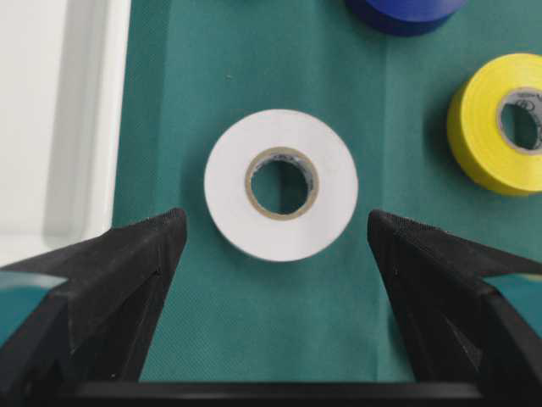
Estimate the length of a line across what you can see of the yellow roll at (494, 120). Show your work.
Real size ≈ 7.0 cm
Opposite edges: (494, 59), (494, 191)
Apparent size = 191 - 59 = 132 px
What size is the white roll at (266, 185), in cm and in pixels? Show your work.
Real size ≈ 7.6 cm
Opposite edges: (204, 185), (357, 185)
Apparent size = 357 - 204 = 153 px
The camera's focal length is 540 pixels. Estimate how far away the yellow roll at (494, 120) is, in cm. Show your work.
Depth = focal length × real size / apparent size = 540 × 7.0 / 132 = 28.6 cm
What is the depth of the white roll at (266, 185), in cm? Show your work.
Depth = focal length × real size / apparent size = 540 × 7.6 / 153 = 26.8 cm
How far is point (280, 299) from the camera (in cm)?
27.5
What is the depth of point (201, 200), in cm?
27.9
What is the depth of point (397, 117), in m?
0.297
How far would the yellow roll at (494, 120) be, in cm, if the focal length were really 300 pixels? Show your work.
Depth = focal length × real size / apparent size = 300 × 7.0 / 132 = 15.9 cm
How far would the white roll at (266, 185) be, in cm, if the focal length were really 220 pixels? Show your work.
Depth = focal length × real size / apparent size = 220 × 7.6 / 153 = 10.9 cm
